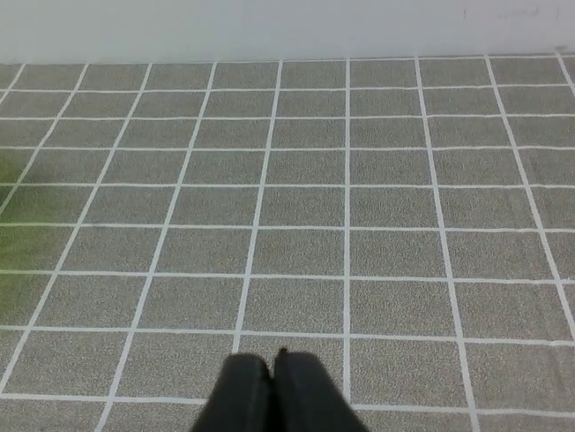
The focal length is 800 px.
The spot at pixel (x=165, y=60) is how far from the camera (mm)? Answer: The depth is 584 mm.
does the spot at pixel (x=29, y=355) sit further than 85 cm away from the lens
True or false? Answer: False
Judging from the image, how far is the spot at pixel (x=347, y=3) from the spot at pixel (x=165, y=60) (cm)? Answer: Straight line: 13.9 cm.
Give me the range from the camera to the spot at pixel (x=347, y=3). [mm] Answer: Looks like 551 mm.
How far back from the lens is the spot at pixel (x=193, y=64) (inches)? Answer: Approximately 22.8 in.
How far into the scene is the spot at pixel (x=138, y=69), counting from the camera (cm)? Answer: I'd say 57.7 cm.
